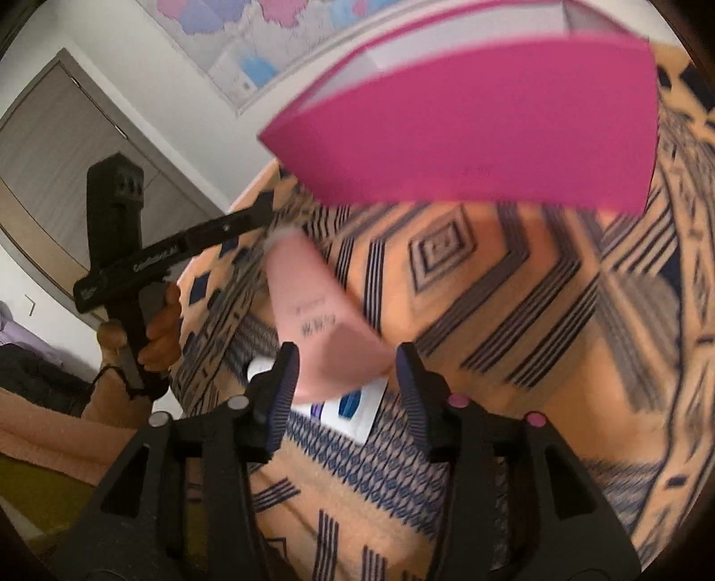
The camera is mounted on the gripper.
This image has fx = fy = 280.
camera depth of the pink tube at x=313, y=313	0.16 metres
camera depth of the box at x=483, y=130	0.12 metres
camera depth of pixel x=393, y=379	0.14 metres
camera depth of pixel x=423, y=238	0.18 metres
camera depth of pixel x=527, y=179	0.13 metres
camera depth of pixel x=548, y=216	0.13 metres
